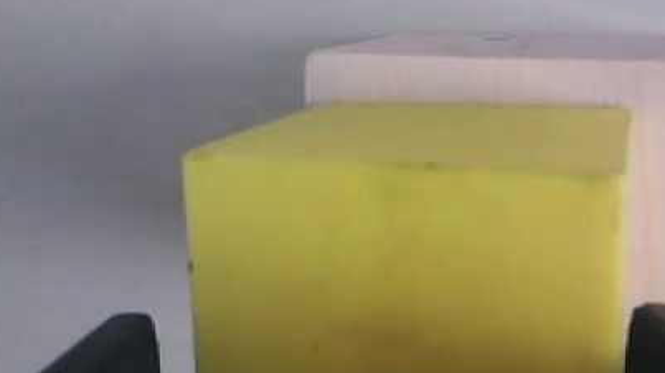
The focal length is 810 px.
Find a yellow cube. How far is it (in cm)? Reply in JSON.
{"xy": [408, 339], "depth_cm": 10.7}
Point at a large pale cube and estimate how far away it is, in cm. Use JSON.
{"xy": [565, 99], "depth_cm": 15.4}
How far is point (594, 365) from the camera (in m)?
0.10
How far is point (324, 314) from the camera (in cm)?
11.0
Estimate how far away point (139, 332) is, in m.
0.11
